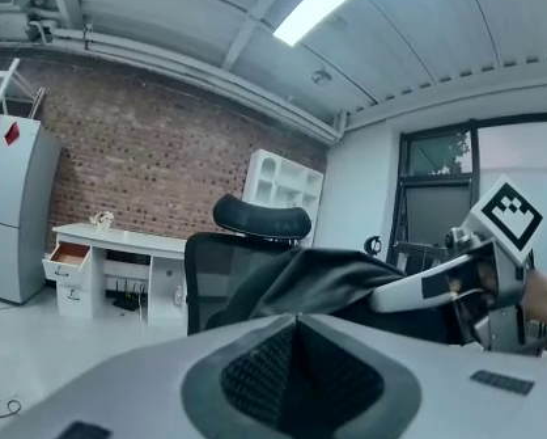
What's the straight distance from the spot at x=155, y=313 over to the spot at x=246, y=270? (in metres) Reply in plain English. The distance separating the spot at x=155, y=313 and the spot at x=246, y=270 is roughly 1.43 m.
Guess how far the spot at x=246, y=270 is from the lens. (in metres) Reply in plain English. From the look of it, the spot at x=246, y=270 is 0.75 m from the camera.
need distance the spot at x=114, y=278 to the spot at x=223, y=178
(in metres) Reply in plain English. Going straight from the spot at x=114, y=278 to the spot at x=223, y=178 covers 1.60 m.
